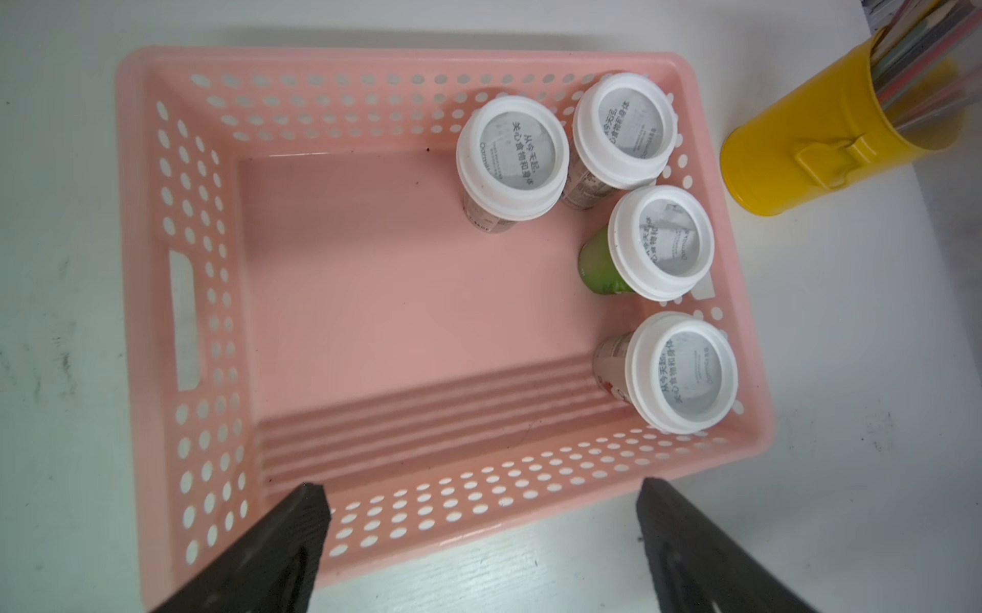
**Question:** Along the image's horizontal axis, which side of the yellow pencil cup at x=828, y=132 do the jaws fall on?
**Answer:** Left.

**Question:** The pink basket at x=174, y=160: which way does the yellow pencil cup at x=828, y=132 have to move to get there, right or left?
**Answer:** Left.

